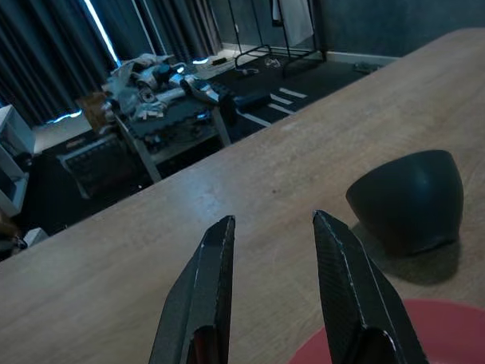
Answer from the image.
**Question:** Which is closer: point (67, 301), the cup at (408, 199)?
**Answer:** The cup at (408, 199), it seems.

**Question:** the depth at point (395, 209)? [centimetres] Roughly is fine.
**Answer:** Around 26 centimetres.

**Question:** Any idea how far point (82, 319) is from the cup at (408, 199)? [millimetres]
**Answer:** I get 329 millimetres.

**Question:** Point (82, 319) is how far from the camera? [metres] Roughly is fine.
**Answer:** About 0.33 metres.

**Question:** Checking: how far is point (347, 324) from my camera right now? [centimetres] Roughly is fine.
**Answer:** Depth: 7 centimetres.

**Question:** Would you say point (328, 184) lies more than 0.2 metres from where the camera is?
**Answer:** yes

